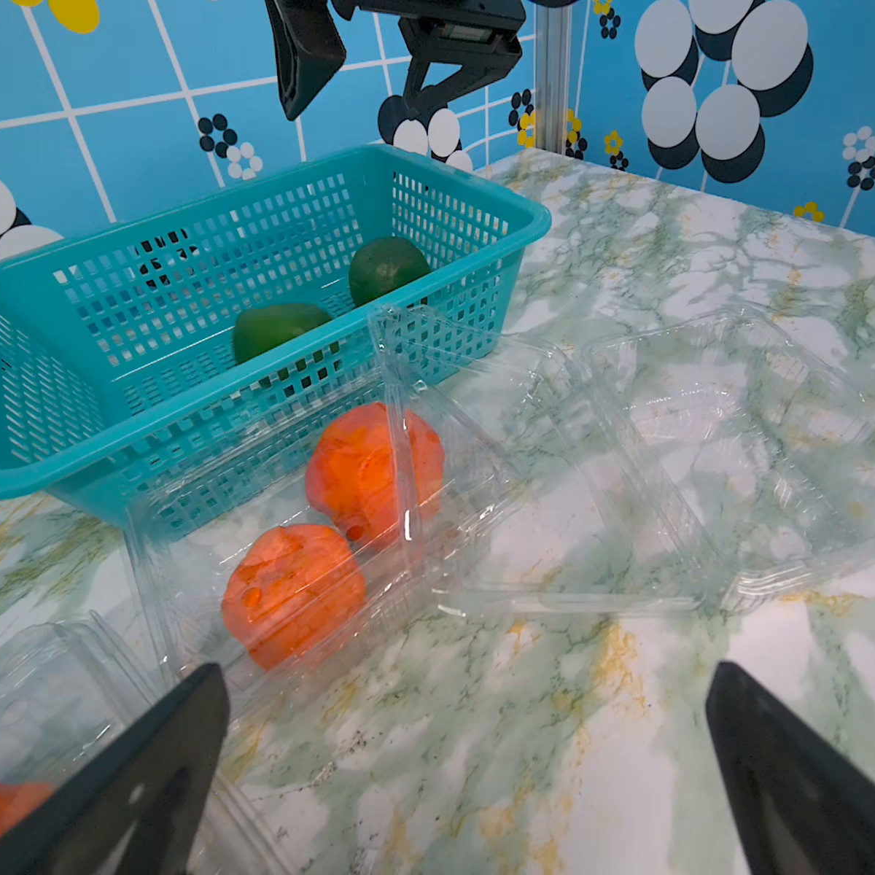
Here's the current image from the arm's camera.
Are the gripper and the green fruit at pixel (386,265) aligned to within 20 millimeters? No.
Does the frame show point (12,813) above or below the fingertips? Below.
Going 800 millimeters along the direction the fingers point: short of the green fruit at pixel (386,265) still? No.
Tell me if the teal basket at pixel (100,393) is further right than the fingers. No.
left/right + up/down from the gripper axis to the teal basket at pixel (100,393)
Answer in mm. Left: 294 millimeters; down: 82 millimeters.
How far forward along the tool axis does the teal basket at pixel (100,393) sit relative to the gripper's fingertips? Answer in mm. 304 millimeters.
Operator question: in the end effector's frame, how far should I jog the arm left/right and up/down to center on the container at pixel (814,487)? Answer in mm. Right: 216 millimeters; down: 85 millimeters.
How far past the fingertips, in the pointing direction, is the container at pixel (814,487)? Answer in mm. 182 millimeters.
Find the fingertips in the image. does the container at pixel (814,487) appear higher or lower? Higher.
